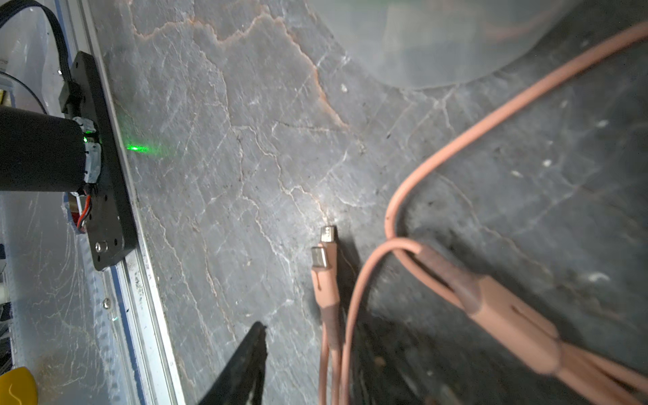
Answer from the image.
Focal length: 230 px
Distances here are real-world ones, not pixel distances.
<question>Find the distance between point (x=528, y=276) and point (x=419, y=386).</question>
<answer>Approximately 5.6cm.</answer>
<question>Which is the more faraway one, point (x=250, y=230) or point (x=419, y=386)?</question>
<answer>Point (x=250, y=230).</answer>
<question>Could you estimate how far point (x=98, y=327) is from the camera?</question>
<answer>Approximately 23.2cm.</answer>
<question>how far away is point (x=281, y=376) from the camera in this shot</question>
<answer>Approximately 12.2cm.</answer>
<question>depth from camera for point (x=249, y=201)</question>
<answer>Approximately 13.0cm.</answer>
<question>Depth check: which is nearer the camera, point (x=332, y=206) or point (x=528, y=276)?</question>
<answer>Point (x=528, y=276).</answer>
